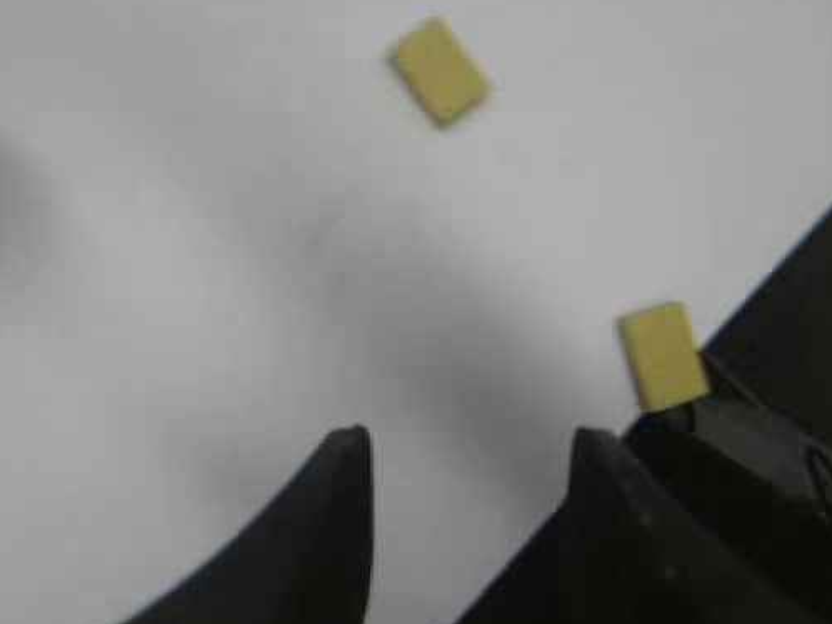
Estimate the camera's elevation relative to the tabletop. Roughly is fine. 11 in
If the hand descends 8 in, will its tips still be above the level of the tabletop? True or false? false
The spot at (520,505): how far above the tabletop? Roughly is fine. 0 in
